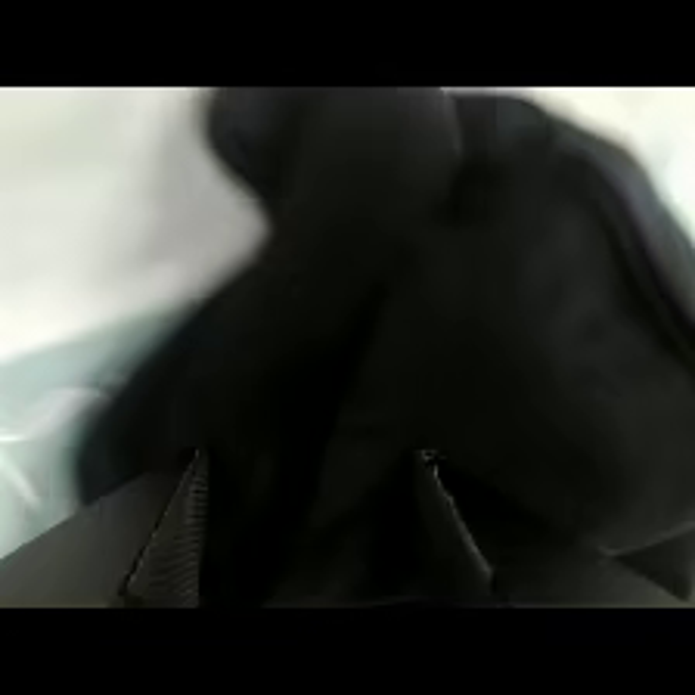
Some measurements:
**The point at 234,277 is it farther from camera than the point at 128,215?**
Yes

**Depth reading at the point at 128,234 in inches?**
Approximately 7 inches.

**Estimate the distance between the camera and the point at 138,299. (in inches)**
Somewhere near 8 inches.

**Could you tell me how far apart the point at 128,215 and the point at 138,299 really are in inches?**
Around 1 inch, point to point.

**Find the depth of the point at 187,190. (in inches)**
About 8 inches.

